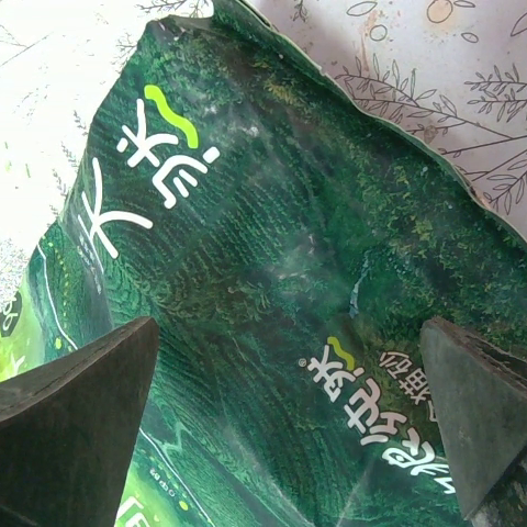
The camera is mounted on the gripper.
Question: gripper pushed 80 millimetres where it points... still short of the glossy green litter bag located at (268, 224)?
A: No B: Yes
Answer: A

